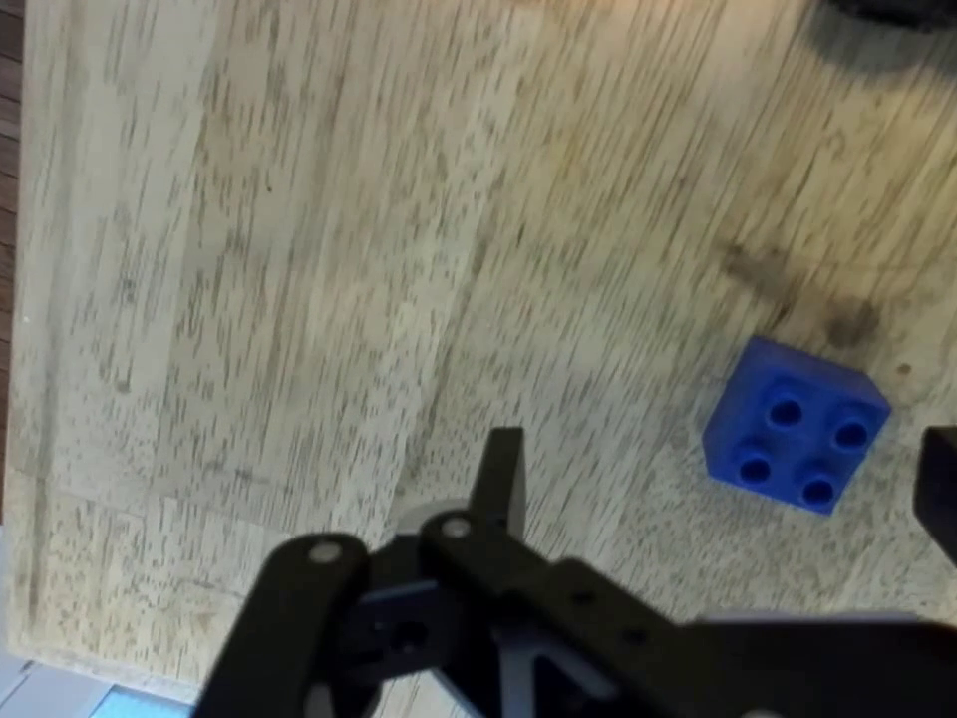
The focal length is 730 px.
width across the blue block: 4 cm.
range the tabletop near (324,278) to the blue block near (800,423): 12 cm.
